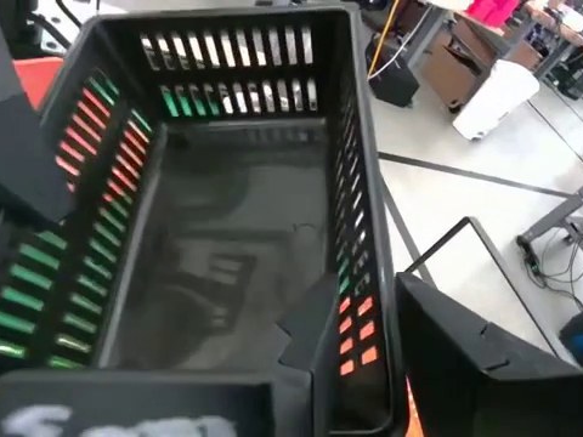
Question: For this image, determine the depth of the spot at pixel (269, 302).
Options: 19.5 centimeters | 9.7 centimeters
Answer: 19.5 centimeters

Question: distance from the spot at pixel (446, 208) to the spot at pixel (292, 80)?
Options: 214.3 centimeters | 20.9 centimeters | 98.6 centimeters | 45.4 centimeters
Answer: 214.3 centimeters

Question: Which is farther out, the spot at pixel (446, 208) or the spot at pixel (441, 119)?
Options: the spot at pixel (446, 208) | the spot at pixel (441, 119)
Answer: the spot at pixel (441, 119)

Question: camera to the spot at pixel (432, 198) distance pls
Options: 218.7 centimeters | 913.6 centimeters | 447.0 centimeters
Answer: 218.7 centimeters

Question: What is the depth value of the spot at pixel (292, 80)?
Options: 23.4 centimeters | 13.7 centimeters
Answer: 23.4 centimeters

